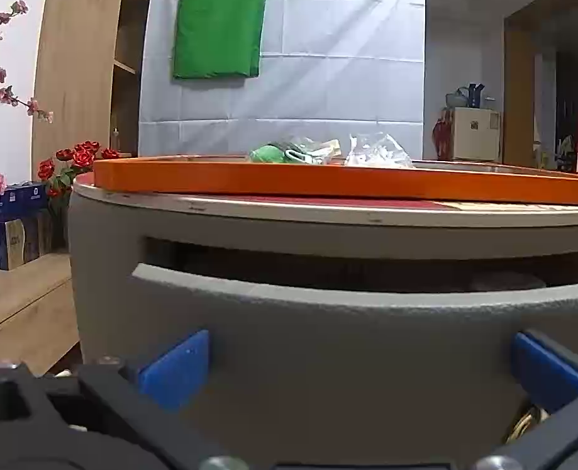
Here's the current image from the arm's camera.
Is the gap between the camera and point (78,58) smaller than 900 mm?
No.
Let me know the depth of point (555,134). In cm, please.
425.5 cm.
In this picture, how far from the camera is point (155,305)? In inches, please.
6.1 in.
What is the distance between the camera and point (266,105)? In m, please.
1.973 m.
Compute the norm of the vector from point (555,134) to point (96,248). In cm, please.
504.0 cm.
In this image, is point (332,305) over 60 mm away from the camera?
Yes.
